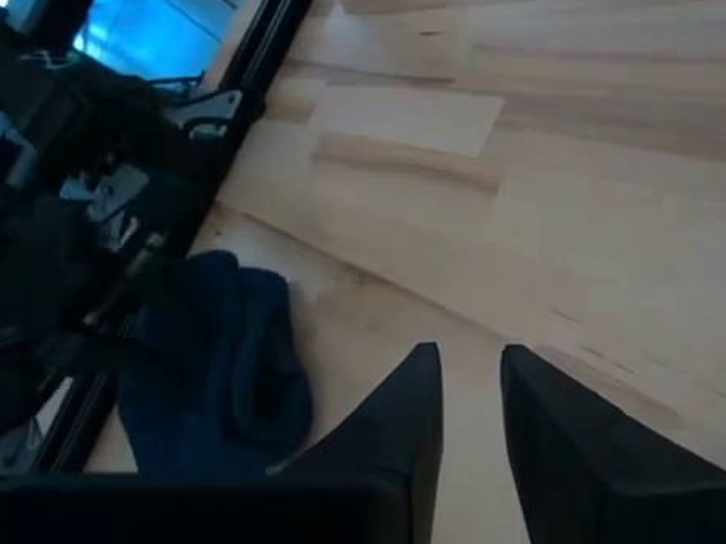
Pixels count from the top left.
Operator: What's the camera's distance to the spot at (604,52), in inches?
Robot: 10.9 inches.
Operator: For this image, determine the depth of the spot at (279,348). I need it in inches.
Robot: 14.6 inches.
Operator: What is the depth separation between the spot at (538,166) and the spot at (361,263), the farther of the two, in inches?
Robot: 3.1 inches.
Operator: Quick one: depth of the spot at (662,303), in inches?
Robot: 8.4 inches.
